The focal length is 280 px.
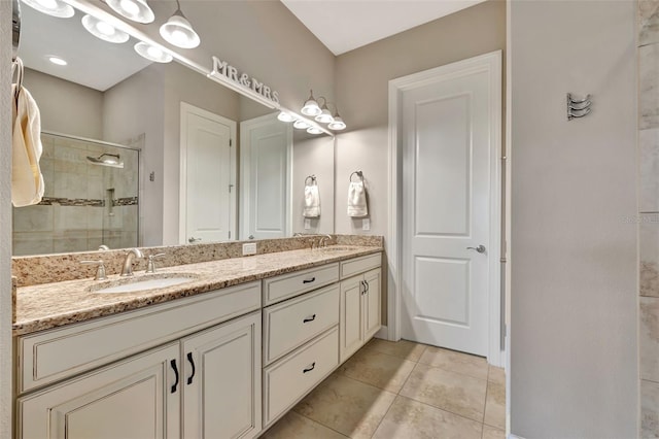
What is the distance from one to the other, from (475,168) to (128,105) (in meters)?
2.44

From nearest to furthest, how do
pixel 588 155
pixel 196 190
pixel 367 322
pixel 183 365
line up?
pixel 183 365 → pixel 588 155 → pixel 196 190 → pixel 367 322

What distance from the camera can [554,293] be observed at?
1306 millimetres

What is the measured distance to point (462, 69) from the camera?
2377 mm

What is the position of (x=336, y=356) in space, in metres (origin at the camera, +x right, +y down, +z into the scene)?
(0.05, 0.94, 1.93)

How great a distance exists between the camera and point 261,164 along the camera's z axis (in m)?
2.21

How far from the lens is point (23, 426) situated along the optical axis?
2.30ft

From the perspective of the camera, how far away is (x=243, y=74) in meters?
1.98

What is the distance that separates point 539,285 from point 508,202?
16.6 inches

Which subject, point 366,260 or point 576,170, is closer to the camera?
point 576,170

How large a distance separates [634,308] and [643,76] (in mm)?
937

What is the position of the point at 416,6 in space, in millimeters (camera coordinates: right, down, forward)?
(722, -1764, 2332)

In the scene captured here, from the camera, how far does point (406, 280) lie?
2691 mm

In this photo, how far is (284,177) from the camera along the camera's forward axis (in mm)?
2469

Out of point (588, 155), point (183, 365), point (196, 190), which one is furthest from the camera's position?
point (196, 190)

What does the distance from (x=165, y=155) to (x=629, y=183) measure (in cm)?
220

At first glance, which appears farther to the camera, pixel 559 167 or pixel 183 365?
pixel 559 167

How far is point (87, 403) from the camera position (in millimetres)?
809

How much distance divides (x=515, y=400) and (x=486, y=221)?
1337 millimetres

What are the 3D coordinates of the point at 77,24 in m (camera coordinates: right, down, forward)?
(-1.11, -0.86, 1.24)

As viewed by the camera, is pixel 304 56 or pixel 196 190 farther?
pixel 304 56

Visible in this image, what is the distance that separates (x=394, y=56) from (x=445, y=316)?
8.11 ft

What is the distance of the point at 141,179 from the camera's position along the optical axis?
145 cm
